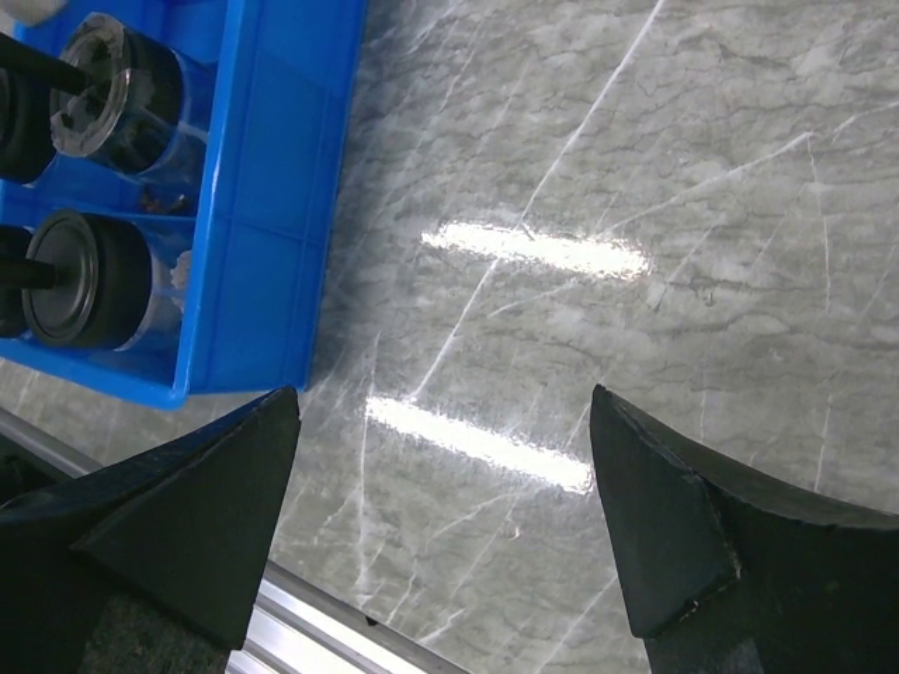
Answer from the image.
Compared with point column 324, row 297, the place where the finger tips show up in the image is lower.
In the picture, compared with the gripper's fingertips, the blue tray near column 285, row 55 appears higher.
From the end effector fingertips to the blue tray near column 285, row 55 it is 20.7cm.
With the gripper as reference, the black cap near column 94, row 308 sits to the left.
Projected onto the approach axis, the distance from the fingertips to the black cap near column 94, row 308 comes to 7.3cm.
